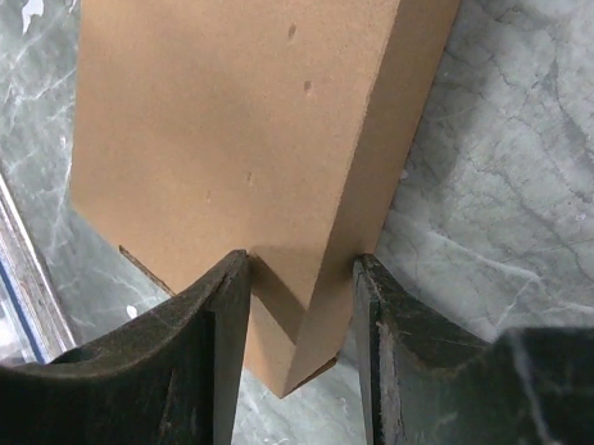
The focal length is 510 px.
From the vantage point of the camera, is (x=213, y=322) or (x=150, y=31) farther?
(x=150, y=31)

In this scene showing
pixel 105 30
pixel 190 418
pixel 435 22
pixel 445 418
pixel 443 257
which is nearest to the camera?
pixel 445 418

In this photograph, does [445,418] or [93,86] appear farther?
[93,86]

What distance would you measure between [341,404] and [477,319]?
66 mm

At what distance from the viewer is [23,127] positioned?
1.040 ft

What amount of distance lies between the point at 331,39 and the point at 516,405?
9.7cm

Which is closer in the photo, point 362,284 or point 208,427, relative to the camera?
point 208,427

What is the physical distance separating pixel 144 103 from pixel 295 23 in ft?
0.229

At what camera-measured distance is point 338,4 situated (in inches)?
4.37

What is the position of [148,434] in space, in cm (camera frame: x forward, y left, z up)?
(6.5, 1.9, -2.6)

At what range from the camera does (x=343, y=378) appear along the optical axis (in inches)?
7.03

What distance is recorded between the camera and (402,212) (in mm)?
148

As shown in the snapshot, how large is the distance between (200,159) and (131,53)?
0.152 feet

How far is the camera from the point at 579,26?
0.352 ft

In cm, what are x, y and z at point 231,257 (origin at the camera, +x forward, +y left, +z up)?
(14.0, 1.8, -0.9)

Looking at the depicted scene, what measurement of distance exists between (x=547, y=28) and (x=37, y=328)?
37.1 cm

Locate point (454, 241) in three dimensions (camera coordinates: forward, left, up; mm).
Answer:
(139, -44, -5)

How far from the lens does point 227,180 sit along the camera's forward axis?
0.148 m

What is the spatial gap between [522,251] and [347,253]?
0.046m

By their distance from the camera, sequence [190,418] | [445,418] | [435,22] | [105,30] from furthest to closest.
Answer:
[105,30] → [435,22] → [190,418] → [445,418]

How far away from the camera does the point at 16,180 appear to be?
34.2 cm

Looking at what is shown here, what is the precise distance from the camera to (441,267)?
0.143 meters

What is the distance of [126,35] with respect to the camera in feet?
0.547
